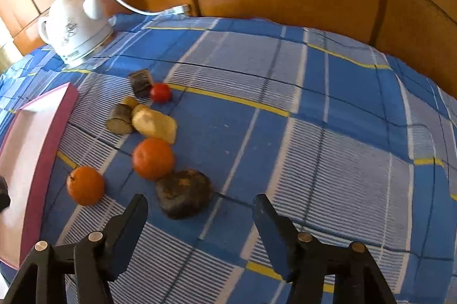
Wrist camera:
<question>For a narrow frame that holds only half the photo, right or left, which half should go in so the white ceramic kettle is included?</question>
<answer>left</answer>
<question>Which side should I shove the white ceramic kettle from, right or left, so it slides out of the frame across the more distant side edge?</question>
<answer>left</answer>
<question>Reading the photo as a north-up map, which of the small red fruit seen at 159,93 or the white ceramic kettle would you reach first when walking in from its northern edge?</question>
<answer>the white ceramic kettle</answer>
